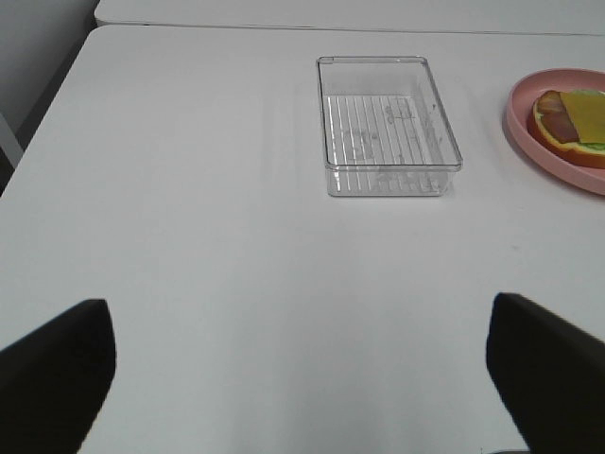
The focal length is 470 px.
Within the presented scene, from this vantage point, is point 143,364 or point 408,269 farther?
point 408,269

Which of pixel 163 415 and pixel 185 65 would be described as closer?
pixel 163 415

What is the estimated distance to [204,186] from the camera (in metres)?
0.487

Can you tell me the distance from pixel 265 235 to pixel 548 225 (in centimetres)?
27.9

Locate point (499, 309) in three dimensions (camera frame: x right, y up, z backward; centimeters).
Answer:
(4.9, -2.5, -11.6)

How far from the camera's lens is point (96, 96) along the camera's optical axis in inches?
22.92

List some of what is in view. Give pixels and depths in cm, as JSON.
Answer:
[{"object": "sandwich", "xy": [572, 124], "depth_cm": 51.8}]

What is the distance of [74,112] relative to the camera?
56.1 centimetres

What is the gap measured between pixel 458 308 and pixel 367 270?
0.083m

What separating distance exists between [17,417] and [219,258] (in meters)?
0.347

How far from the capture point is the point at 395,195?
484 millimetres

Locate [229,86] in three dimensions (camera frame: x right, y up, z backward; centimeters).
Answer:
(-9.2, 15.5, -60.4)

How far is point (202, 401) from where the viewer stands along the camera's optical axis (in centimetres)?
34.4

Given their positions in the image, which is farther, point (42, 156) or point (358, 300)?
point (42, 156)

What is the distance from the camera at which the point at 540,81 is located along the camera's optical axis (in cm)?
58.8

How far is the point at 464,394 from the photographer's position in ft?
1.154

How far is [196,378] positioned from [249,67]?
1.384ft

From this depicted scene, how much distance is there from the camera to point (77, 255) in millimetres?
426
